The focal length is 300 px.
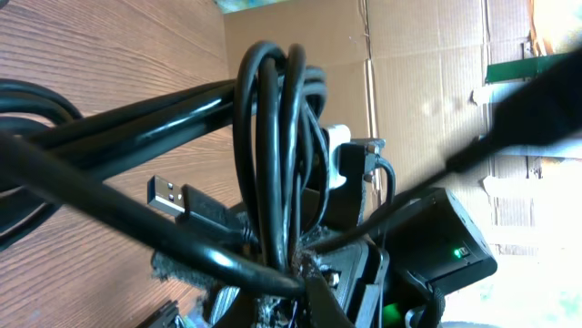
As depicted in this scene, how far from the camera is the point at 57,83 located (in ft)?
1.319

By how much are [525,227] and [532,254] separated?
0.254 ft

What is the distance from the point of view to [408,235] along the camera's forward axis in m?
0.218

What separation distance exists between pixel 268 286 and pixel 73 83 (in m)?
0.493

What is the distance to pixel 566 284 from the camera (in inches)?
30.82

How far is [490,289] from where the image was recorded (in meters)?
0.827

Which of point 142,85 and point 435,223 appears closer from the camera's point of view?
point 435,223

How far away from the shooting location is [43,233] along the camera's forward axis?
1.214ft

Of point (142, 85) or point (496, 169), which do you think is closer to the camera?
point (142, 85)

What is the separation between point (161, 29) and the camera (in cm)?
63.1

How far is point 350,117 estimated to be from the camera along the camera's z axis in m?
0.875

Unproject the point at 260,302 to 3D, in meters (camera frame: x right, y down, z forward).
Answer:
(-0.007, 0.032, 0.068)

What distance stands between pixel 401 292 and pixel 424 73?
0.740 meters

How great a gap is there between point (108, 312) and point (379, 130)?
29.47 inches

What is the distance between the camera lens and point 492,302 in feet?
2.720

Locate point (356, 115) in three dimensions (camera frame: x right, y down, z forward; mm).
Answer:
(188, -144, 870)

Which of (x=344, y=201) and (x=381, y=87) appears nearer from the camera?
(x=344, y=201)

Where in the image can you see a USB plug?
[167,194]
